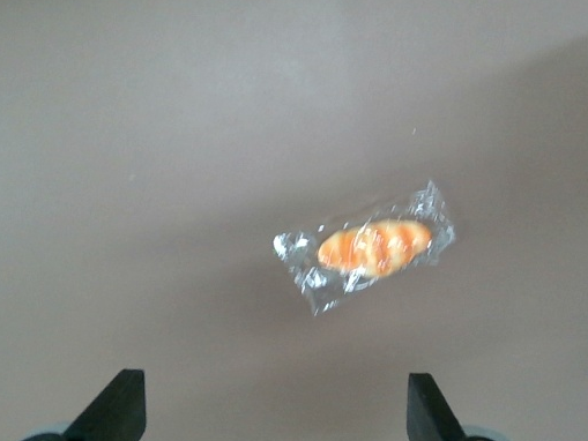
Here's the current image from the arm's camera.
pixel (217, 98) camera depth	52cm
estimated 3D distance, the roll at (372, 251) to pixel (217, 98)	25cm
sensor-to-roll at (372, 251) distance	53cm
distance between pixel (46, 191) and pixel (120, 107)	13cm
